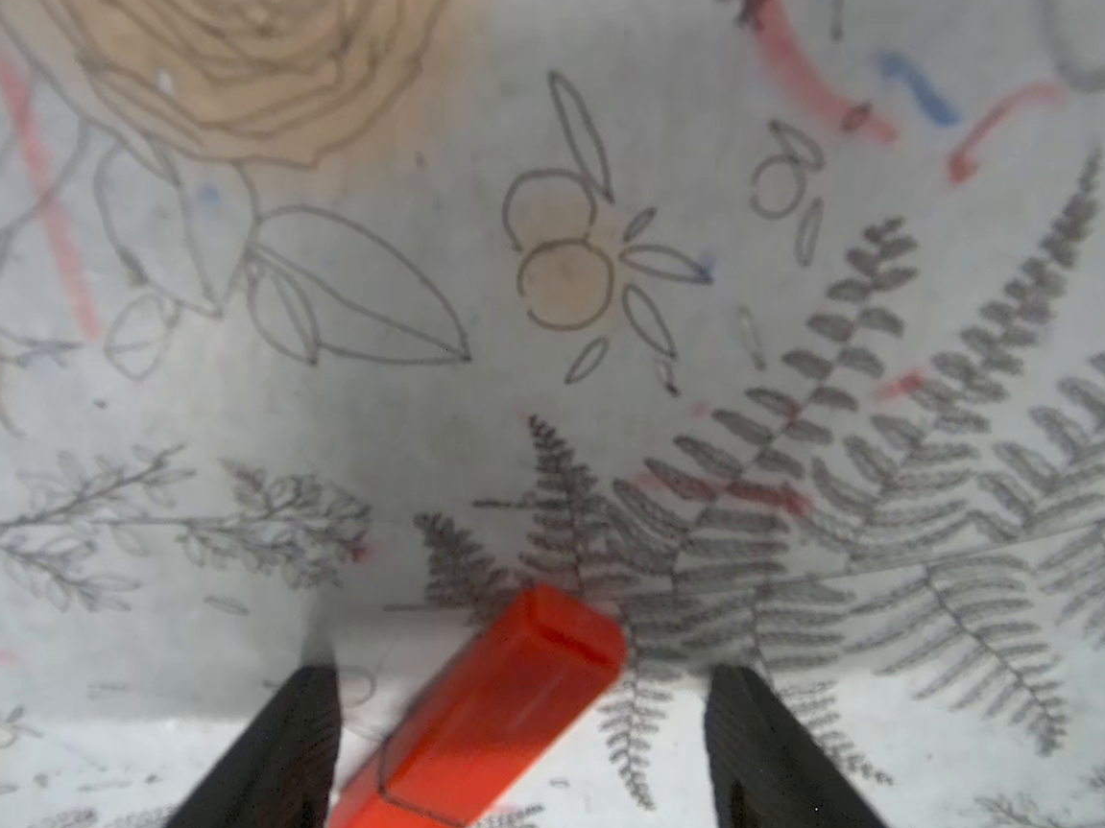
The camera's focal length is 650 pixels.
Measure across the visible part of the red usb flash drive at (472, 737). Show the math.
Physical size ≈ 1.9 cm
Edge pixels: (426, 691), (515, 779)
Size in pixels = √((515 − 426)² + (779 − 691)²) = 125 px
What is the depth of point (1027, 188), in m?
0.07
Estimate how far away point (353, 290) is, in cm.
7.0
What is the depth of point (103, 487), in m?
0.08
